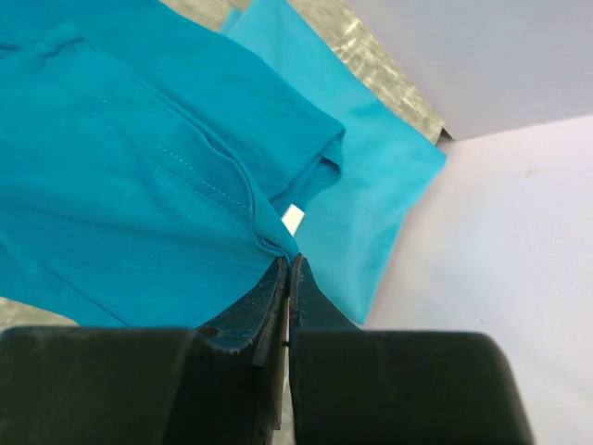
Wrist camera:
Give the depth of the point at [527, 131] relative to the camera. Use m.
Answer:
approx. 0.390 metres
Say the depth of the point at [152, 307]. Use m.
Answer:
approx. 0.230 metres
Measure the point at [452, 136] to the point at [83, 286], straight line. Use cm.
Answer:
approx. 42.9 centimetres
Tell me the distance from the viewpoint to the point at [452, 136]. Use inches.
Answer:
approx. 18.2 inches
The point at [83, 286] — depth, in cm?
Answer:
approx. 21.8 centimetres
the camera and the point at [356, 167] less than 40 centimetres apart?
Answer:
yes
